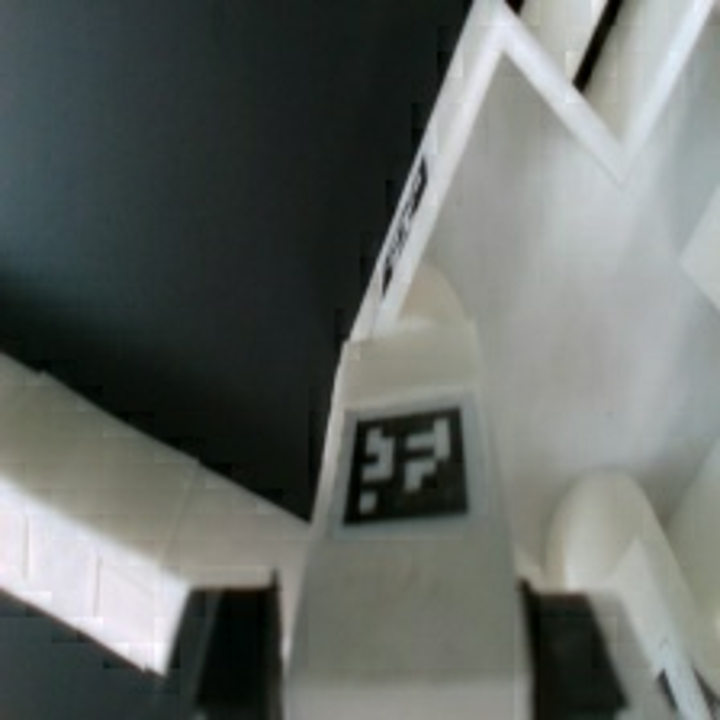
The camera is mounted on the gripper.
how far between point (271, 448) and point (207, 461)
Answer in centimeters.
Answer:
2.1
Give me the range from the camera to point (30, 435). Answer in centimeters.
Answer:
14.2
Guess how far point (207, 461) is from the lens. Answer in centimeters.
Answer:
15.9
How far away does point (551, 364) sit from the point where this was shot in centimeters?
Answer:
14.3
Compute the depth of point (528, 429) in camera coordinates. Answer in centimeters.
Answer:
14.8
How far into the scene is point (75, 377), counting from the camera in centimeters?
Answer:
15.5
